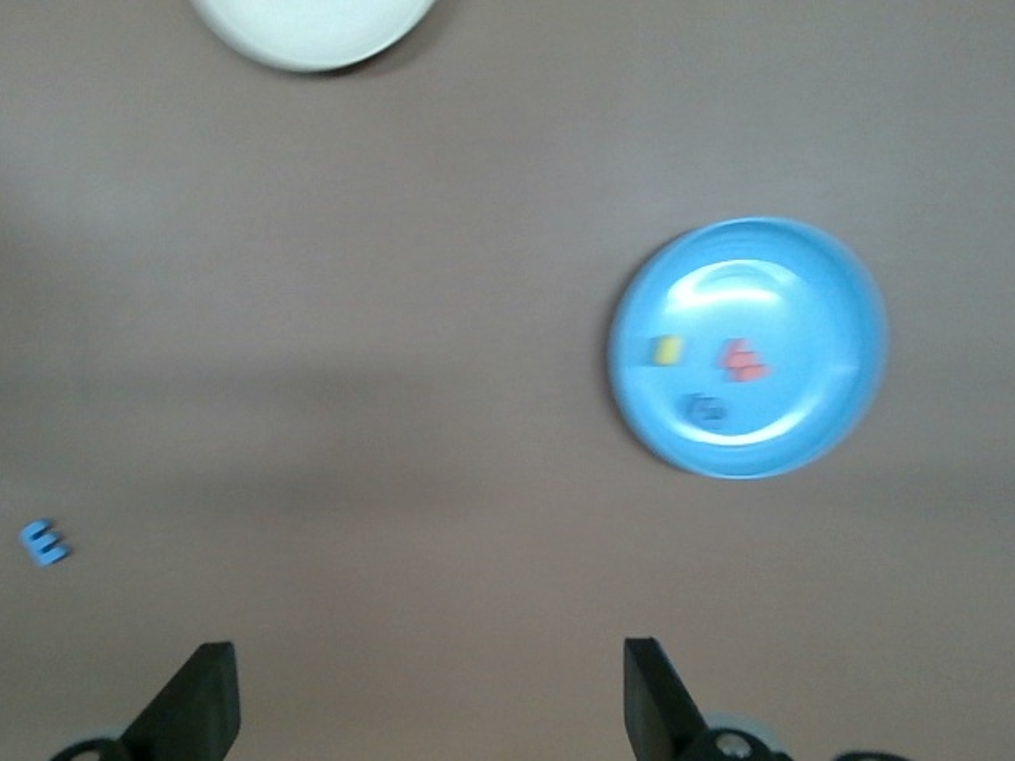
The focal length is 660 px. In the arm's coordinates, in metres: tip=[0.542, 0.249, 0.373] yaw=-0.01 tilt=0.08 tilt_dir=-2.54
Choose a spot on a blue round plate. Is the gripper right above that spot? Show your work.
Blue round plate: pixel (749, 349)
Where the gripper would land: (487, 409)
Error right in the picture ≈ 0.205 m
Error up in the picture ≈ 0.047 m
Picture right, in the arm's axes = (cos(yaw), sin(yaw)) = (cos(-0.01), sin(-0.01)) = (1.000, -0.010)
Picture up, in the arm's axes = (-sin(yaw), cos(yaw)) = (0.010, 1.000)
Move = error right × picture right + error up × picture up = 0.205 × (1.000, -0.010) + 0.047 × (0.010, 1.000) = (0.205, 0.045) m
Goal = tip + move = (0.542, 0.249) + (0.205, 0.045) = (0.747, 0.294) m
Distance to move = √(0.205² + 0.045²) = 0.210 m
Lined up (within 0.02 m)? 0.210 ≥ 0.02, so no
